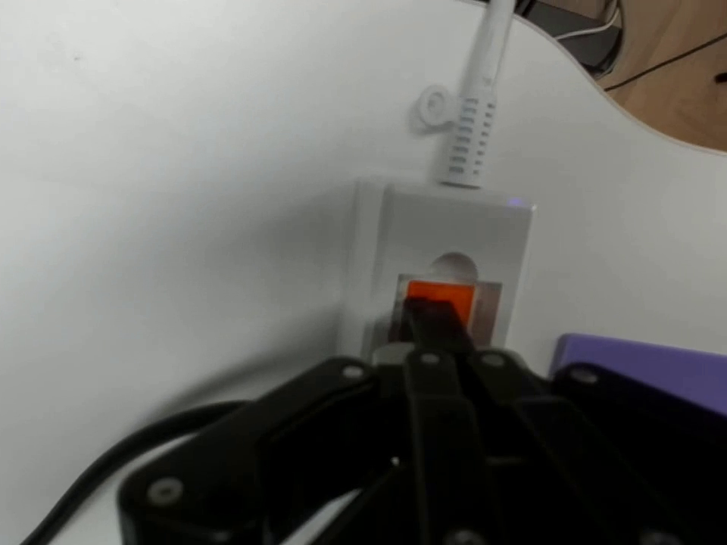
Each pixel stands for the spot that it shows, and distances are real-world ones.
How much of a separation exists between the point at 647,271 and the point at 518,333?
5.9cm

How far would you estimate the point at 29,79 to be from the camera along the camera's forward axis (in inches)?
6.67

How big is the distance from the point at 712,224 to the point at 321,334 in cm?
16.6

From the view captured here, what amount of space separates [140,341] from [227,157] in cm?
7.3

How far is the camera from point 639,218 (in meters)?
0.228

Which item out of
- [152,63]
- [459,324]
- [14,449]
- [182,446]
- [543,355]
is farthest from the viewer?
[543,355]

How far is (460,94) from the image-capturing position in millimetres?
193

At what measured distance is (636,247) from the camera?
23.1 centimetres

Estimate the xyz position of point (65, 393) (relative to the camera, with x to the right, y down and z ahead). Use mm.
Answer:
(-108, 44, 196)

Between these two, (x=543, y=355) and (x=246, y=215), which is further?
(x=543, y=355)

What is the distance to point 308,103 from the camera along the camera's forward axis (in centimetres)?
18.9

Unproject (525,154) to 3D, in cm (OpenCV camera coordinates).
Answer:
(6.0, -4.4, 21.1)

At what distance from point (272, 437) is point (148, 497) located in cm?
2.3

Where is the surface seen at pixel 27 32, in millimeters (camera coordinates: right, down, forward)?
(-104, -74, 166)

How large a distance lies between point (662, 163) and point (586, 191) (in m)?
0.032

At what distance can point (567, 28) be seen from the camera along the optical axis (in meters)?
0.976

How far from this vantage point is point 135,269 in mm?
190

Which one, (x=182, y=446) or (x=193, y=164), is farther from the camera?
(x=193, y=164)

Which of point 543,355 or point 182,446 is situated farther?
point 543,355

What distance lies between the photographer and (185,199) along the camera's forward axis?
0.188 meters

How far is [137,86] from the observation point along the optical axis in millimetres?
177

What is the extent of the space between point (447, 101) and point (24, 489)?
210mm

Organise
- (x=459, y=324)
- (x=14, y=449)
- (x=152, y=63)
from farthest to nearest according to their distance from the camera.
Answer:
(x=14, y=449)
(x=152, y=63)
(x=459, y=324)
